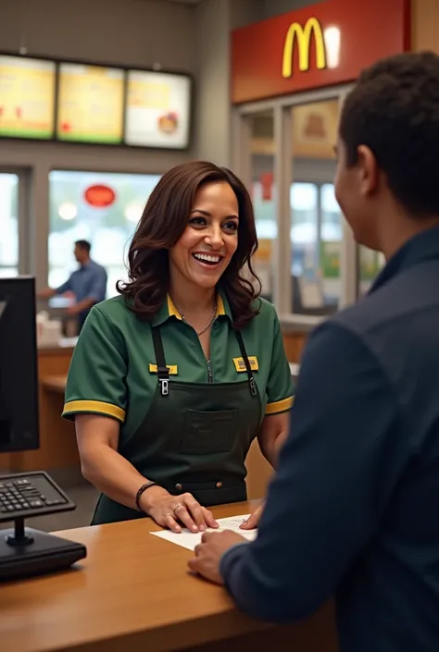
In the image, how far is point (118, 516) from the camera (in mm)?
2289

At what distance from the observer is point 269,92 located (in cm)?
768

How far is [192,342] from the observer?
2361mm

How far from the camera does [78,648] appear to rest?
1.35 meters

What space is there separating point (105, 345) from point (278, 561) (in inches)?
43.8

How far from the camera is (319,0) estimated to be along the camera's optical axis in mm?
7430

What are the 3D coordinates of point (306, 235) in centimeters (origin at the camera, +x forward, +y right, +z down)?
(768, 69, -73)

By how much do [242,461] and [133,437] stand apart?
0.29 meters

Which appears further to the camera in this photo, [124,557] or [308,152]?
[308,152]

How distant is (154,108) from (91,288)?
170cm

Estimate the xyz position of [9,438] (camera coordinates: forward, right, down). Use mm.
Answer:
(1637, -358, 193)

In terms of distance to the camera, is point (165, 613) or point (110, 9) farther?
point (110, 9)

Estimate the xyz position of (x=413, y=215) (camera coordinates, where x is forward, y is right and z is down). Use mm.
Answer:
(1246, 252, -145)

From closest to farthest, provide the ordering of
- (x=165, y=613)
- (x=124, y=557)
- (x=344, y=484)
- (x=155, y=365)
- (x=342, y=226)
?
1. (x=344, y=484)
2. (x=165, y=613)
3. (x=124, y=557)
4. (x=155, y=365)
5. (x=342, y=226)

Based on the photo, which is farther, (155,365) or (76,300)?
(76,300)

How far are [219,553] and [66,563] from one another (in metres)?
0.29

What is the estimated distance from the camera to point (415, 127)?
3.89 ft

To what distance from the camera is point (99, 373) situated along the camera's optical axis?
222 centimetres

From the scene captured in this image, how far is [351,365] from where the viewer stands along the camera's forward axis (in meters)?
1.16

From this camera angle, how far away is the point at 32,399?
1661 mm

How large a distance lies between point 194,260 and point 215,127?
20.4ft

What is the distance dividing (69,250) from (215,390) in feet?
20.9

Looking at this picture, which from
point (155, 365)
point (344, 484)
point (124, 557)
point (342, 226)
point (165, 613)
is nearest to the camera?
point (344, 484)
